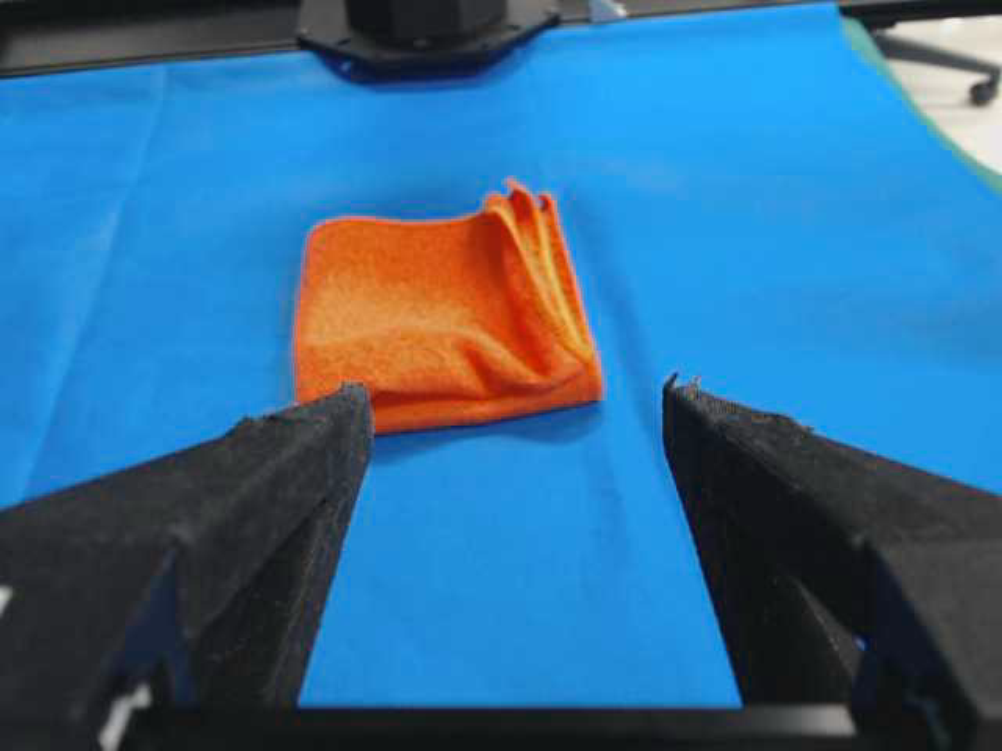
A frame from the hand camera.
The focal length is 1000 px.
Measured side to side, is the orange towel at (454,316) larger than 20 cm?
No.
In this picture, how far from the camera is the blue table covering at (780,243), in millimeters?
548 mm.
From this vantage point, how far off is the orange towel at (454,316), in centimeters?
48.6 cm.
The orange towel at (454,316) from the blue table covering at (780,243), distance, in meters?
0.193 m.
